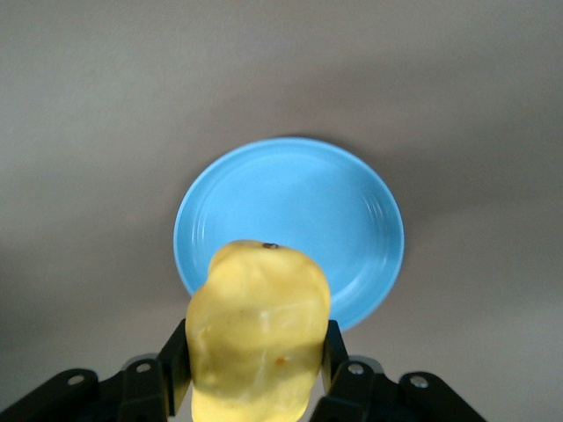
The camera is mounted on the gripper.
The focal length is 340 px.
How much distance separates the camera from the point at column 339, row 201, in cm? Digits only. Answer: 29.4
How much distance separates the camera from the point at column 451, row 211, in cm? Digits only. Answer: 30.5
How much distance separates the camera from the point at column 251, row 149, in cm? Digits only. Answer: 27.0
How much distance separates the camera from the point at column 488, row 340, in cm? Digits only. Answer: 35.6
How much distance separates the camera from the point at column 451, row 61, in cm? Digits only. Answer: 26.0
